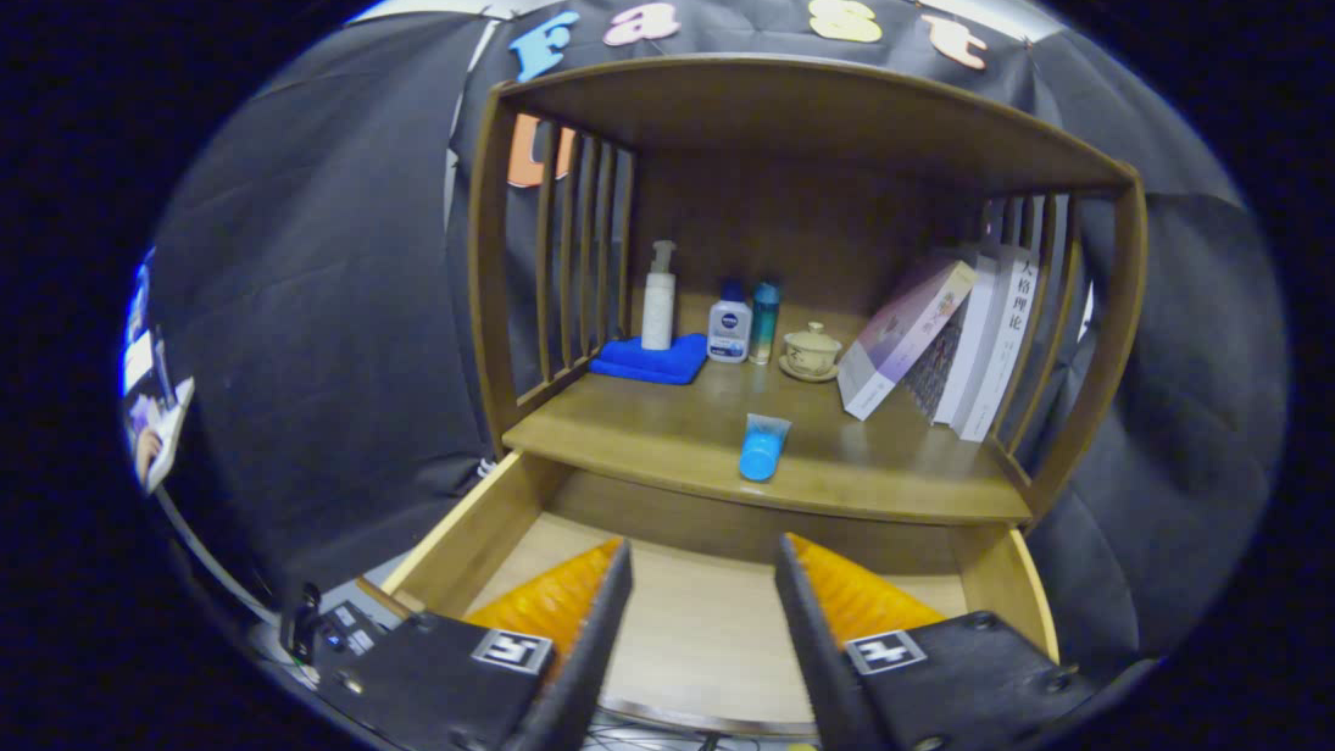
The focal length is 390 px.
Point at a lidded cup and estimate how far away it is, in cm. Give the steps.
Pixel: (812, 350)
Edge pixels: (781, 347), (840, 356)
Apparent size = √((840 − 781)² + (356 − 347)²) = 60 px
Real size ≈ 8.2 cm
Depth = focal length × real size ÷ apparent size = 390 × 8.2 ÷ 60 = 53.3 cm
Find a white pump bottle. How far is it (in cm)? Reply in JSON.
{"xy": [657, 298], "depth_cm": 55.0}
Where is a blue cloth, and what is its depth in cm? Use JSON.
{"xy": [652, 360], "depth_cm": 49.7}
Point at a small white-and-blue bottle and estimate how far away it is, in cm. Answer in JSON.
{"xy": [729, 324], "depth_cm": 54.9}
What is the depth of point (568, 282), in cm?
41.4
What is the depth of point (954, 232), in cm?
45.5
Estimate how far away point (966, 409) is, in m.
0.395
